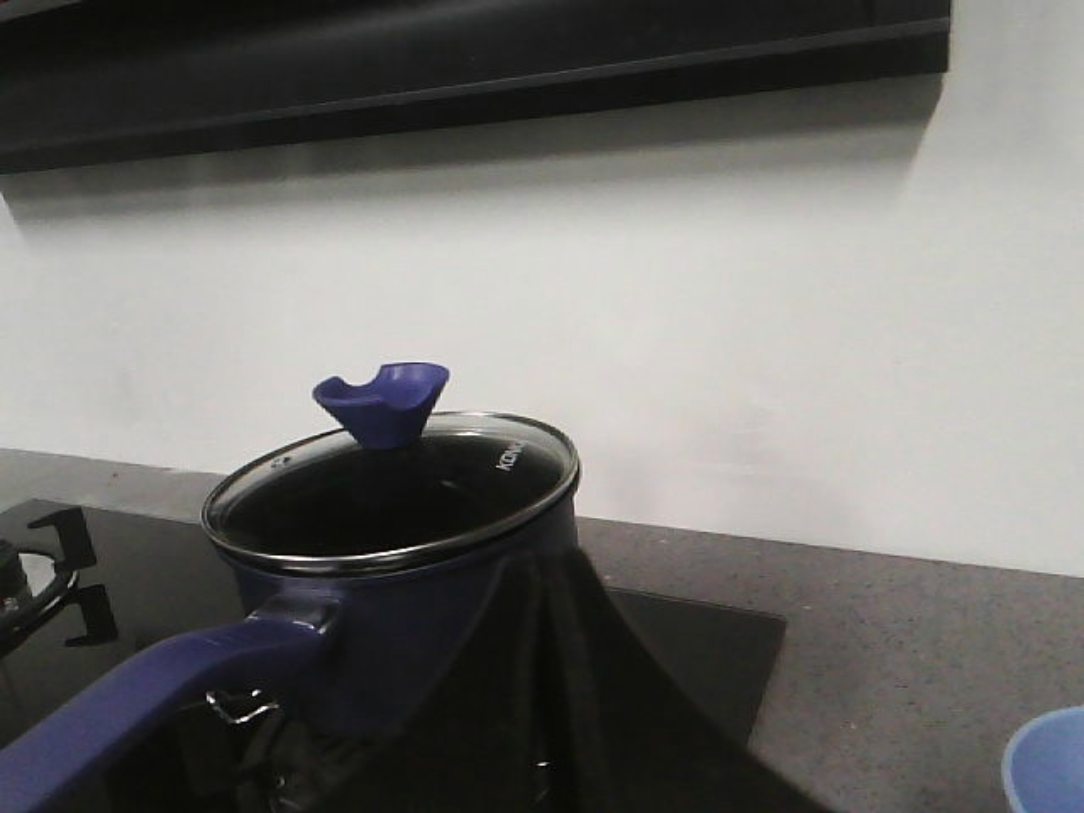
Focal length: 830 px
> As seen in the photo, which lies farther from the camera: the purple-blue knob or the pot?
the purple-blue knob
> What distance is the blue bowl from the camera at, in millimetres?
261 millimetres
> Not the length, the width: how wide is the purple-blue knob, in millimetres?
49 millimetres
